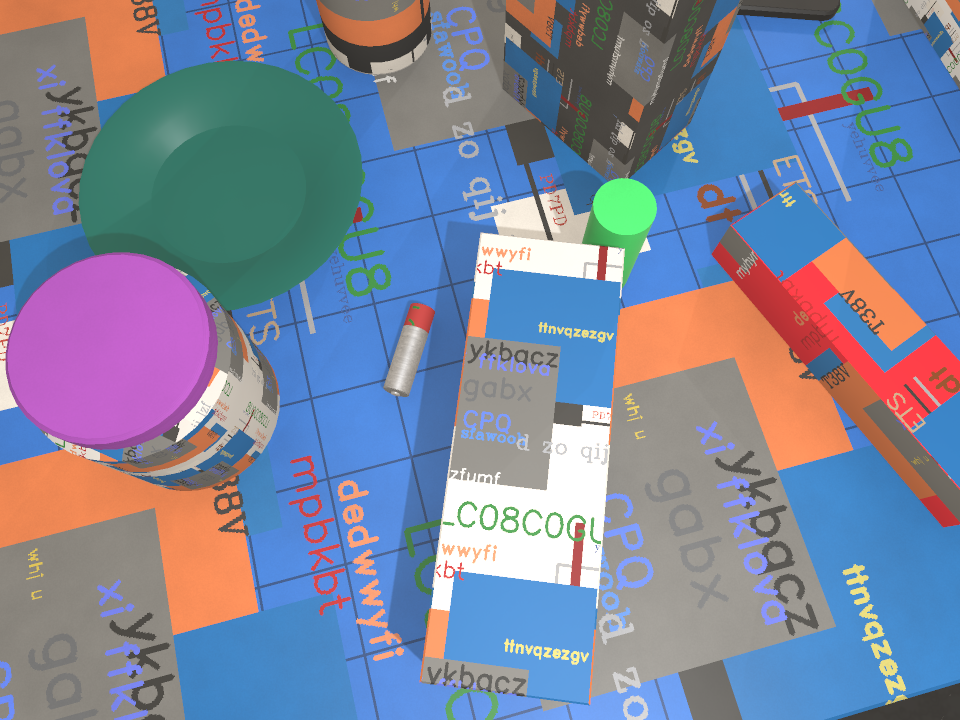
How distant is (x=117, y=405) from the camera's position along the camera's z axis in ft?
1.035

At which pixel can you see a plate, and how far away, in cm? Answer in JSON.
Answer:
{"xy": [225, 178], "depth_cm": 46.8}

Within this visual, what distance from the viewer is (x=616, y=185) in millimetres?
384

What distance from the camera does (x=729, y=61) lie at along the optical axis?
0.496 m

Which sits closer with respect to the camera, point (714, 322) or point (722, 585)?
point (722, 585)

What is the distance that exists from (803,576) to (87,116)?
0.485 m

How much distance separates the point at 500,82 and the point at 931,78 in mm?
266

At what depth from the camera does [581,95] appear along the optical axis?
427mm

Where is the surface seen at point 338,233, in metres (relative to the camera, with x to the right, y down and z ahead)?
(-0.078, -0.070, 0.442)

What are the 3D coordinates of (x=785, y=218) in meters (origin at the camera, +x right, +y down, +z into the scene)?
(0.162, -0.075, 0.422)

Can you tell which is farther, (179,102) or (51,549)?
(179,102)

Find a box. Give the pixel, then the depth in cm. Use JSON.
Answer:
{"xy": [528, 473], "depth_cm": 34.6}

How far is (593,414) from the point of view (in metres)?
0.354

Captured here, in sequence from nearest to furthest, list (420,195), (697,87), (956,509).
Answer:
1. (956,509)
2. (697,87)
3. (420,195)

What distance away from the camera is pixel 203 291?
349 mm

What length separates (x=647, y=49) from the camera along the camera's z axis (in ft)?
1.179

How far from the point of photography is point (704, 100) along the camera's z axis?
488mm

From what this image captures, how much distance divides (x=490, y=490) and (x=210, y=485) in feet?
0.512

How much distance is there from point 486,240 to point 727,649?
0.765ft
